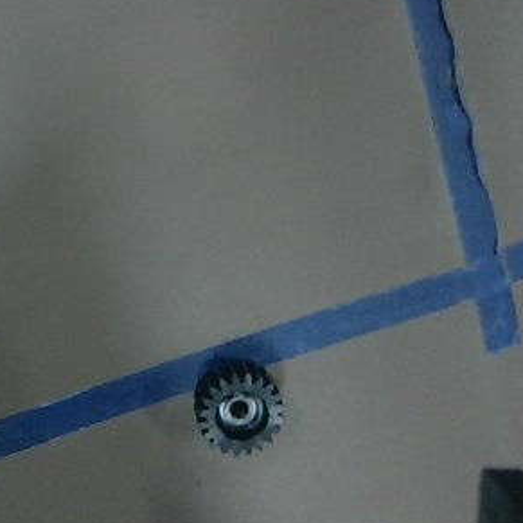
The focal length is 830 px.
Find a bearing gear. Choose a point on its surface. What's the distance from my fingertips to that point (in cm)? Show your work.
Where the fingertips would meet: pixel (218, 490), depth ≈ 16.0 cm
Bearing gear: pixel (239, 405), depth ≈ 21.1 cm
Ahead = object depth − fingertip depth = 21.1 − 16.0 = 5.1 cm
Right of the fingertips ≈ 0.9 cm
Down from the fingertips ≈ -0.4 cm
Total distance = √(ahead² + right² + down²) = √(5.1² + 0.9² + (-0.4)²) = 5.2 cm
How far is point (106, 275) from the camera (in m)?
0.206
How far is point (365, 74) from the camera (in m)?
0.202
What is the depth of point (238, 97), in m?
0.200
